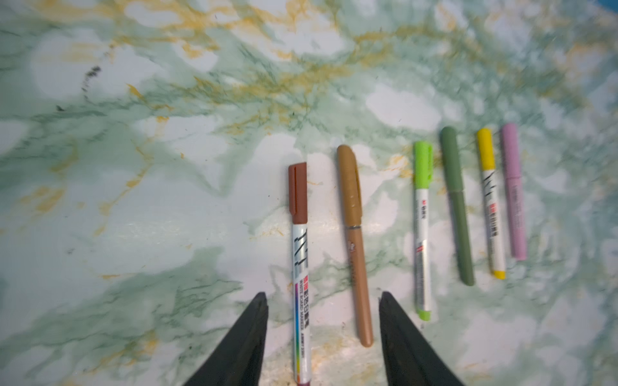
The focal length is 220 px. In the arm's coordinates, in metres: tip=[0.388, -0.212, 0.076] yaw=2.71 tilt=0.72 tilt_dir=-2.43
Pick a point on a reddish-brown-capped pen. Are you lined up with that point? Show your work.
Reddish-brown-capped pen: pixel (300, 267)
Spot straight below the gripper: (289, 272)
Offset right in the picture ≈ 0.008 m
Offset up in the picture ≈ 0.002 m
Picture right, in the arm's axes = (cos(yaw), sin(yaw)) = (cos(2.71), sin(2.71)) = (-0.908, 0.418)
Picture up, in the arm's axes = (-sin(yaw), cos(yaw)) = (-0.418, -0.908)
Move = offset right × picture right + offset up × picture up = 0.008 × (-0.908, 0.418) + 0.002 × (-0.418, -0.908) = (-0.008, 0.002) m
Target = tip + move = (0.388, -0.212) + (-0.008, 0.002) = (0.380, -0.210) m
Distance to move = √((-0.008)² + 0.002²) = 0.008 m
Lined up (within 0.02 m)? 0.008 < 0.02, so yes
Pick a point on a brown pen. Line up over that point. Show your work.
Brown pen: pixel (356, 246)
Spot straight below the gripper: (289, 272)
Offset right in the picture ≈ 0.047 m
Offset up in the picture ≈ 0.015 m
Picture right, in the arm's axes = (cos(yaw), sin(yaw)) = (cos(2.71), sin(2.71)) = (-0.908, 0.418)
Picture up, in the arm's axes = (-sin(yaw), cos(yaw)) = (-0.418, -0.908)
Move = offset right × picture right + offset up × picture up = 0.047 × (-0.908, 0.418) + 0.015 × (-0.418, -0.908) = (-0.049, 0.006) m
Target = tip + move = (0.388, -0.212) + (-0.049, 0.006) = (0.339, -0.206) m
Distance to move = √((-0.049)² + 0.006²) = 0.049 m
Lined up to begin with (within 0.02 m)? 0.049 ≥ 0.02, so no
